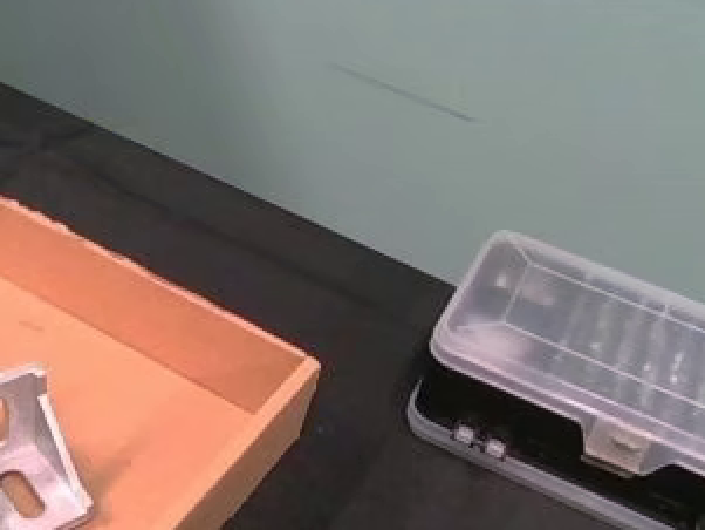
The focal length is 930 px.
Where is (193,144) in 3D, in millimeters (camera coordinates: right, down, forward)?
(-143, -107, 830)

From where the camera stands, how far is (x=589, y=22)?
0.63 metres

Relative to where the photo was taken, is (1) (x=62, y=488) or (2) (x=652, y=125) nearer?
(1) (x=62, y=488)

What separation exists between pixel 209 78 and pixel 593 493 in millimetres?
546

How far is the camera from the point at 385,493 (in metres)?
0.34

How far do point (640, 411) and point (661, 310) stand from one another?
0.06 meters

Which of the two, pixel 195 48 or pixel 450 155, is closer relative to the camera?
pixel 450 155

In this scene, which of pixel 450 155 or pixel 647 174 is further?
pixel 450 155

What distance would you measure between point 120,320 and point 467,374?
0.14 metres

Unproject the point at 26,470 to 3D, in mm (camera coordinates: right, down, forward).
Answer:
(-108, 68, 295)

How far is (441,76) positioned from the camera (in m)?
0.69

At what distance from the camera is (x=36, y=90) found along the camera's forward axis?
34.79 inches

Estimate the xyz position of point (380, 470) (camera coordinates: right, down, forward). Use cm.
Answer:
(1.0, 7.7, 34.5)

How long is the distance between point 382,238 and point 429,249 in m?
0.04

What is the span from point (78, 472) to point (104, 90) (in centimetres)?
60.0

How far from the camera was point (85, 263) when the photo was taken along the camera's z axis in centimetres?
35.7

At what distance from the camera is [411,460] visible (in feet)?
1.16

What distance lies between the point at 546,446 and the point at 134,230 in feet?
0.69

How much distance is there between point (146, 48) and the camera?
801mm

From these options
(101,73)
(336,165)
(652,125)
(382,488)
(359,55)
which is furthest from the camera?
(101,73)

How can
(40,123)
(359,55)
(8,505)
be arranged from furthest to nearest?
(359,55) > (40,123) > (8,505)

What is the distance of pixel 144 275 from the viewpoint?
347mm

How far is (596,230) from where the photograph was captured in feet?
2.29
